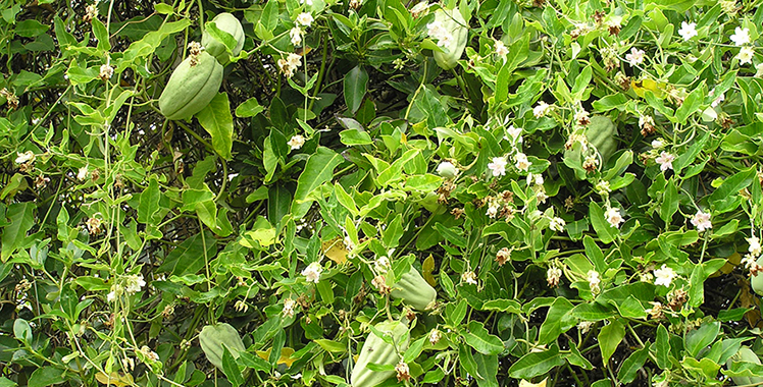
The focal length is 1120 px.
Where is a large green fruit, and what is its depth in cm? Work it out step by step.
Pixel: (191, 88)
Endpoints: (164, 115), (216, 59)
Size in the image = sqrt((216 - 164)^2 + (115 - 59)^2) = 76 px
Real size: about 9.4 cm
Depth = focal length * real size / size in the image = 1120 * 9.4 / 76 = 138.5 cm
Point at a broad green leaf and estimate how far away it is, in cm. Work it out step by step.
Pixel: (313, 178)
Endpoints: (292, 215), (331, 150)
Size in the image = sqrt((331 - 292)^2 + (215 - 150)^2) = 76 px
Real size: about 9.1 cm
Depth = focal length * real size / size in the image = 1120 * 9.1 / 76 = 134.1 cm
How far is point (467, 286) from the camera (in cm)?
127.8
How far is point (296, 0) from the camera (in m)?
1.36
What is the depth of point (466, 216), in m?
1.29
